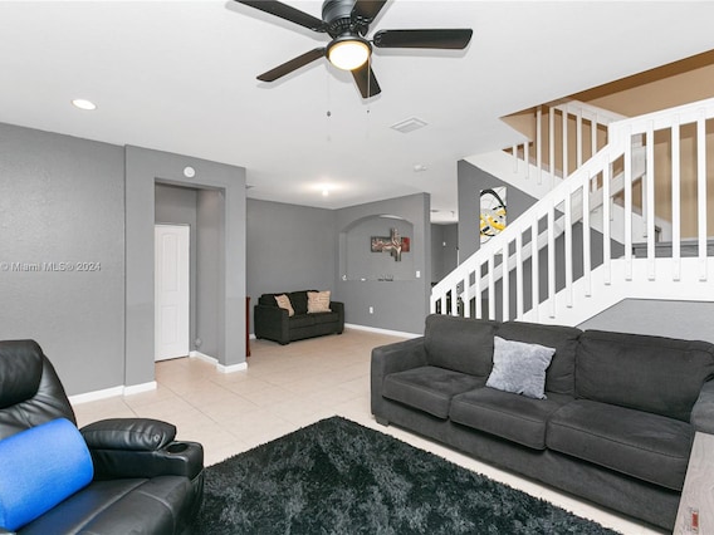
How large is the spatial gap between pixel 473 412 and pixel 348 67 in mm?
2261

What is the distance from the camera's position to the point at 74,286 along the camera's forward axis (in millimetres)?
3628

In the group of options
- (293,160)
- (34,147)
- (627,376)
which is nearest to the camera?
(627,376)

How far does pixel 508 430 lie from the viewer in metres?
2.36

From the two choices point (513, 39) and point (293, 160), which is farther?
point (293, 160)

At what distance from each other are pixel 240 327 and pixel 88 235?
2.04m

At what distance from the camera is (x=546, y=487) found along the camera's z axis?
232cm

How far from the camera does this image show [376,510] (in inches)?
81.7

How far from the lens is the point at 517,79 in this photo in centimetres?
277

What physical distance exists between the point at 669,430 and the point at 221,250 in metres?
4.58

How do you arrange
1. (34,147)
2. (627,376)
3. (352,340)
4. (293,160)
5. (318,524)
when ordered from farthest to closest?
1. (352,340)
2. (293,160)
3. (34,147)
4. (627,376)
5. (318,524)

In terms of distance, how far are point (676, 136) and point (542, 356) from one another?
173 centimetres

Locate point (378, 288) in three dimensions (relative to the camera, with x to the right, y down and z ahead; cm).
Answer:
(44, 43, 765)

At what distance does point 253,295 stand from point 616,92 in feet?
20.4

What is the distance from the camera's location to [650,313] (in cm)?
272

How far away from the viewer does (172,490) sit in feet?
4.91

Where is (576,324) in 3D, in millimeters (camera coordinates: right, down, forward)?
(1764, 462, 3053)

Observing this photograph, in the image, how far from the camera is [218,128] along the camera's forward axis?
3535mm

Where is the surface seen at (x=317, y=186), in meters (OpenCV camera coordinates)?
(-0.67, -1.36, 6.14)

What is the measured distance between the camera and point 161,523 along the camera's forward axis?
1345 mm

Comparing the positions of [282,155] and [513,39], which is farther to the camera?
[282,155]

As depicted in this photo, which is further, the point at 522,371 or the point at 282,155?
the point at 282,155

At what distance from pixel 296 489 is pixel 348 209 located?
6445 millimetres
